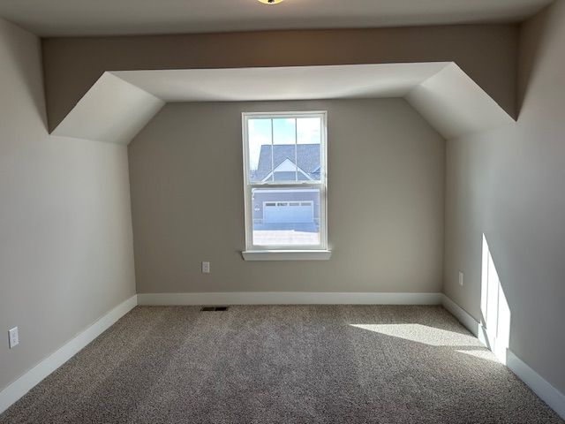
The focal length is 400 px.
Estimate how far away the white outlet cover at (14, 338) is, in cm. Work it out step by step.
Edges: (13, 327), (14, 347)
Physical span ≈ 12.0 cm
Span in the image = √((14 - 13)² + (347 - 327)²) = 20 px
Distance = focal length × physical span / span in the image = 400 × 12.0 / 20 = 240.0 cm
